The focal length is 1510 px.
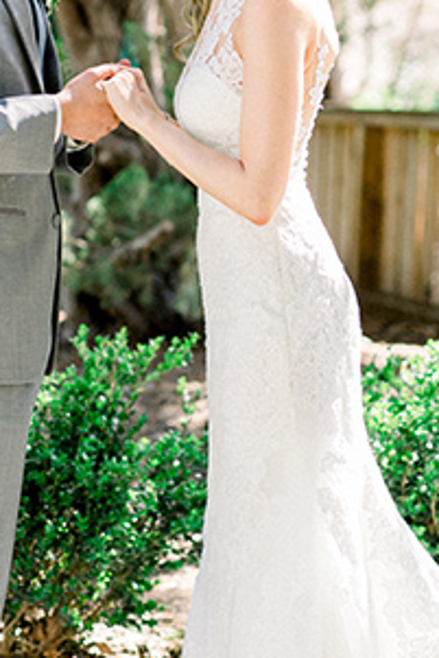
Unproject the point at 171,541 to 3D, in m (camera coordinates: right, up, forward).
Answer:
(-0.13, -0.57, 4.10)

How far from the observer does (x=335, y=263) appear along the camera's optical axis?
2945 mm

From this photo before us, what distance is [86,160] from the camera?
3013 millimetres

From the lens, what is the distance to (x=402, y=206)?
1022 cm

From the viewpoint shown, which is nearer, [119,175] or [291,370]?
[291,370]

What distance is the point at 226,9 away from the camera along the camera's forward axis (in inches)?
109

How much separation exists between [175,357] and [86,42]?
4.20 m

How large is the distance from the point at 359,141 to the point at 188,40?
7764 millimetres

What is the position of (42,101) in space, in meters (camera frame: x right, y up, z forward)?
(-0.31, 0.40, 2.67)

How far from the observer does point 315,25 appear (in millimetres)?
2728

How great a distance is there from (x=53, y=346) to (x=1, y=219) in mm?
302

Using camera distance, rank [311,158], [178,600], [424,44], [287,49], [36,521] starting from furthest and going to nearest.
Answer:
[424,44], [311,158], [178,600], [36,521], [287,49]

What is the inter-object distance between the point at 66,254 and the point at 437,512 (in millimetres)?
3605

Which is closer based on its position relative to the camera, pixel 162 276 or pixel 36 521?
pixel 36 521

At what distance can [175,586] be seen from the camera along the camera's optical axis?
16.4ft

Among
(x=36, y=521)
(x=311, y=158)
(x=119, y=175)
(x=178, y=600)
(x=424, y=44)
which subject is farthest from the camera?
(x=424, y=44)

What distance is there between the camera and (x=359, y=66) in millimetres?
26739

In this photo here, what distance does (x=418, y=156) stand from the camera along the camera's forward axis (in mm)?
9956

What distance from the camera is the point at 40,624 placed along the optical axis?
13.3ft

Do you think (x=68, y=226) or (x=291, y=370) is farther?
(x=68, y=226)

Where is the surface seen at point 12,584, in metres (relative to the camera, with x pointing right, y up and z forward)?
(-0.53, -0.65, 3.88)

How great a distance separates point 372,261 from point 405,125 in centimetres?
102

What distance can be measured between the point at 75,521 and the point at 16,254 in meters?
1.27
